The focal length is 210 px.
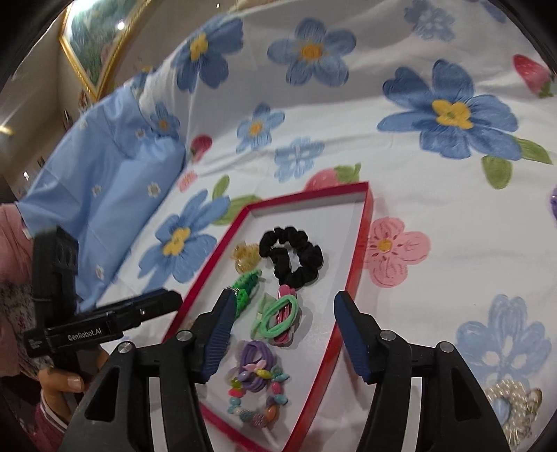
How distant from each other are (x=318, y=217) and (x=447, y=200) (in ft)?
0.546

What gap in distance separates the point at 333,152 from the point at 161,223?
48.3 centimetres

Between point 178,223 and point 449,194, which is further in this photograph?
point 178,223

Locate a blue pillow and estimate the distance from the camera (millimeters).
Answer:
[104,195], 578 millimeters

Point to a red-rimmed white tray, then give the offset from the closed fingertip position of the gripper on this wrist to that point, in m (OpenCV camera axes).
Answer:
(362,243), offset (0.076, -0.031, 0.068)

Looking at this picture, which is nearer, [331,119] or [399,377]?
[399,377]

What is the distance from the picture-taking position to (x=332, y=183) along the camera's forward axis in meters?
0.296

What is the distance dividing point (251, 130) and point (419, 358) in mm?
537

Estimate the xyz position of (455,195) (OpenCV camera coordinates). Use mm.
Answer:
(192, -48, 178)

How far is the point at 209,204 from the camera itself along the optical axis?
1.478 ft

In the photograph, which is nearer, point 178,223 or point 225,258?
point 225,258

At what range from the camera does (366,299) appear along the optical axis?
0.175 metres

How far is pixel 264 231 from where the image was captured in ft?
1.057

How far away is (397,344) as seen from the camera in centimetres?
6.9

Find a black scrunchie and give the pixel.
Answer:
[296,256]

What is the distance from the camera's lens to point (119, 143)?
1.989 feet

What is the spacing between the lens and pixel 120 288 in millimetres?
430

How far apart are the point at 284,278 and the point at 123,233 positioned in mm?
584

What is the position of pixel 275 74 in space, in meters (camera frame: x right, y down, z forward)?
(-0.016, -0.360, 0.369)

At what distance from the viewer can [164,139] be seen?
627 millimetres
